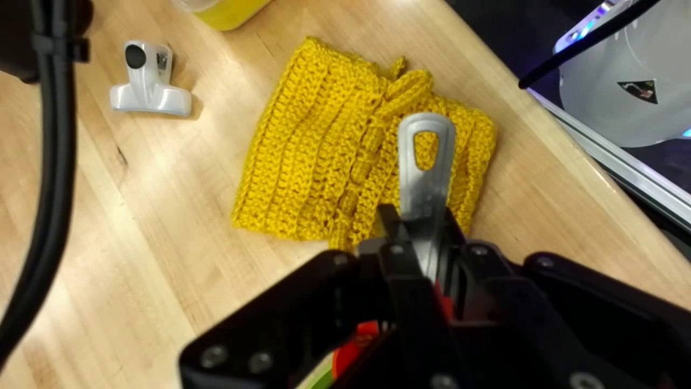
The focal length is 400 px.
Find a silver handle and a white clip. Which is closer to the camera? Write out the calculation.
Silver handle: at (427, 187), depth ≈ 15.7 cm
White clip: at (150, 89), depth ≈ 38.2 cm
Compare the depths: 15.7 < 38.2
Closer: silver handle
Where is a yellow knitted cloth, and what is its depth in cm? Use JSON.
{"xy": [318, 157], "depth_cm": 31.2}
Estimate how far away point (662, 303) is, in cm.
10.3
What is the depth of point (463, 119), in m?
0.307
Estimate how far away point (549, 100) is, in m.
0.495
